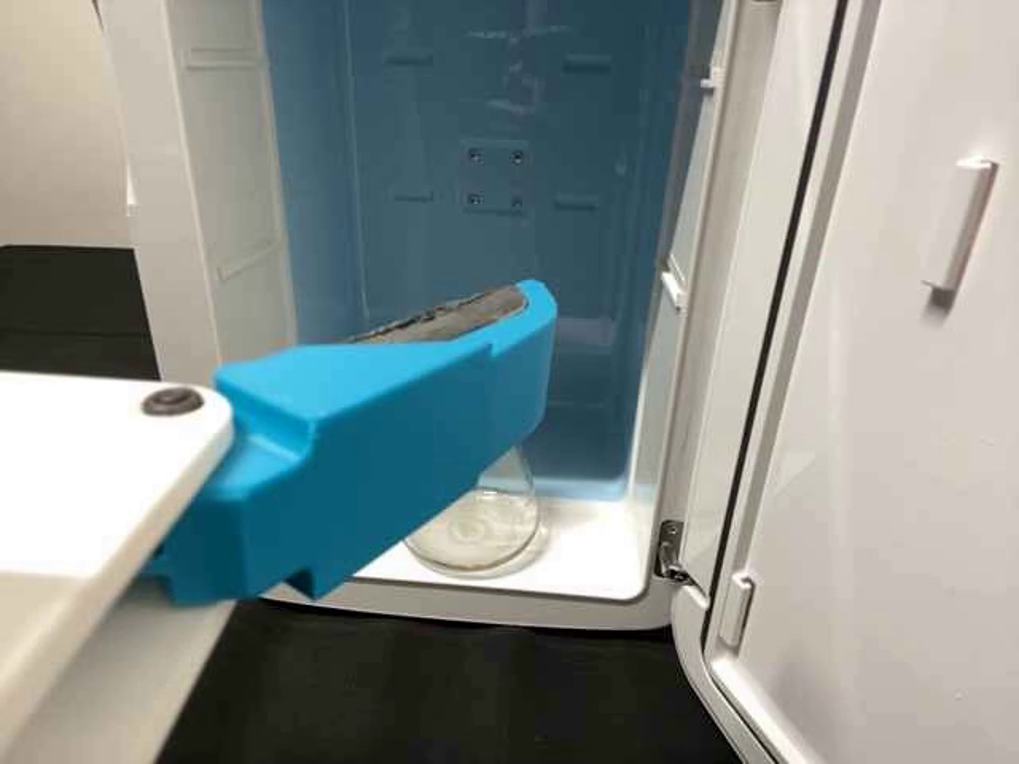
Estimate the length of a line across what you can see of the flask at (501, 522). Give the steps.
Real size ≈ 6.9 cm
Opposite edges: (443, 572), (535, 494)
Apparent size = √((535 - 443)² + (572 - 494)²) = 121 px
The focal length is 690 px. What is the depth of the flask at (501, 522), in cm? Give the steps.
Depth = focal length × real size / apparent size = 690 × 6.9 / 121 = 39.3 cm
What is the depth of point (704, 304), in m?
0.287
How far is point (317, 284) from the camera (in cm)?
42.5
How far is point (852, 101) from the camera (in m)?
0.215
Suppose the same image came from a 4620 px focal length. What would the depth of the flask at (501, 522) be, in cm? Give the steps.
Depth = focal length × real size / apparent size = 4620 × 6.9 / 121 = 263.5 cm
